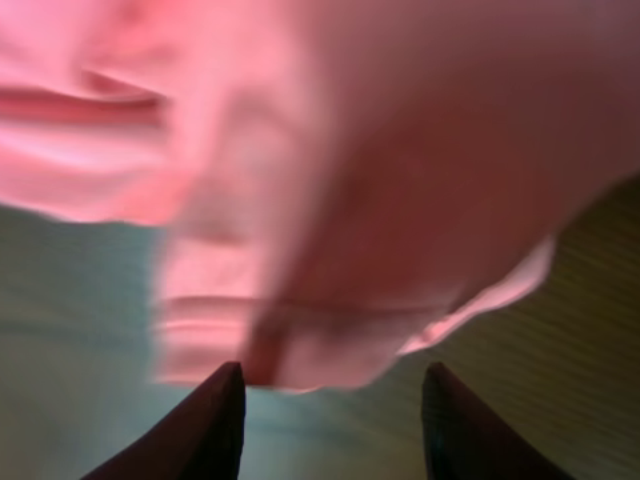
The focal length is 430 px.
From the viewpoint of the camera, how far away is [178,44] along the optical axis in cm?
13.6

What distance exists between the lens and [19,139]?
0.513ft

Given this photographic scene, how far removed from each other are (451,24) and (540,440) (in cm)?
17.1

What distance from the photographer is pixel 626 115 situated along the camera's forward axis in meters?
0.126

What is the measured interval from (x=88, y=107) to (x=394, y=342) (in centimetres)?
13.8

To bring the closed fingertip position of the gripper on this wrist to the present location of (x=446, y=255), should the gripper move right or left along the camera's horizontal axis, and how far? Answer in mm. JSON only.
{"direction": "right", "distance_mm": 42}

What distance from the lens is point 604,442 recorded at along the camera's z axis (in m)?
0.179

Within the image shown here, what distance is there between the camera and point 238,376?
3.45 inches

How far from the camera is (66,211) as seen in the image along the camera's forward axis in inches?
6.57

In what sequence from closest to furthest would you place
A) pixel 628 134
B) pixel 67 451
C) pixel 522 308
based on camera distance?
pixel 628 134 → pixel 522 308 → pixel 67 451

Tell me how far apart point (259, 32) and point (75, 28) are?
0.060m

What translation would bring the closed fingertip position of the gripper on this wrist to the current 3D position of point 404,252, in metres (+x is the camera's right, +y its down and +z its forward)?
(0.028, -0.030, 0.059)

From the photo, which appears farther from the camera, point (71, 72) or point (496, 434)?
point (71, 72)

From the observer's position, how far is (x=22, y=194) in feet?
0.547

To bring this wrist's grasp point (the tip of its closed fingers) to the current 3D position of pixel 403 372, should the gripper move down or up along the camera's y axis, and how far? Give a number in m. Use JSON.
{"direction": "down", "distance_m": 0.020}

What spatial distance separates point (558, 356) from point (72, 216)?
7.67 inches

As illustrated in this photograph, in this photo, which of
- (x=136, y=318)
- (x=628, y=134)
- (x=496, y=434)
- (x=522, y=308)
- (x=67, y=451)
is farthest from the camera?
(x=67, y=451)

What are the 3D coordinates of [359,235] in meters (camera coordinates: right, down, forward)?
(0.014, -0.002, 0.154)

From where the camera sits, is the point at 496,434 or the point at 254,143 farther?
the point at 254,143

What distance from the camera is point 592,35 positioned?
11.8 cm

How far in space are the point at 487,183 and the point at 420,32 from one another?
0.052m

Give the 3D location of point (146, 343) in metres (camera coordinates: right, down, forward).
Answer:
(-0.075, 0.045, 0.190)

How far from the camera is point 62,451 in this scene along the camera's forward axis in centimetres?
22.9

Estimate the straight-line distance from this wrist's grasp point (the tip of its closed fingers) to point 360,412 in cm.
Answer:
10.5

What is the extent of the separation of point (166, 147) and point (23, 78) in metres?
0.052

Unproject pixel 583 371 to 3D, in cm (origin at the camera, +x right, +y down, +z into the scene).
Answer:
(10.4, 5.2, 16.6)

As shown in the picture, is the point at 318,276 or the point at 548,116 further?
the point at 318,276
